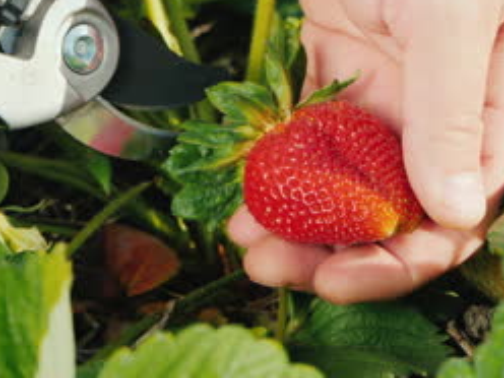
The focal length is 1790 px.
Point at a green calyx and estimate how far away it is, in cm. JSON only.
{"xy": [240, 129], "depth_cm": 48.4}
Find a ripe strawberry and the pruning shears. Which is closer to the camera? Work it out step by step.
Ripe strawberry: at (293, 159), depth ≈ 46.3 cm
Pruning shears: at (45, 41), depth ≈ 51.0 cm
Depths: 46.3 < 51.0
Answer: ripe strawberry
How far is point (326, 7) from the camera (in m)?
0.533
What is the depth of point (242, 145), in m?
0.485
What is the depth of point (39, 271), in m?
0.375
